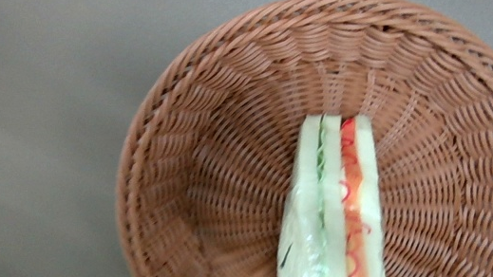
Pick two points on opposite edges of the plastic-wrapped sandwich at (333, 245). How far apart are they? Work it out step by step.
Actual size ≈ 6.5 cm
Edges: (279, 245), (382, 245)
Size in pixels = 382 − 279 = 103 px
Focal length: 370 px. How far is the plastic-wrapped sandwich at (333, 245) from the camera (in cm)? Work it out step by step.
Depth = focal length × actual size ÷ size in pixels = 370 × 6.5 ÷ 103 = 23.3 cm
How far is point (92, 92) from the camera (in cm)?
28.5
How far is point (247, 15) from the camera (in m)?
0.216
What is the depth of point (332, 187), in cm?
22.6
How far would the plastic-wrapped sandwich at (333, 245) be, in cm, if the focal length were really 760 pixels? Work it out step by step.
Depth = focal length × actual size ÷ size in pixels = 760 × 6.5 ÷ 103 = 48.0 cm
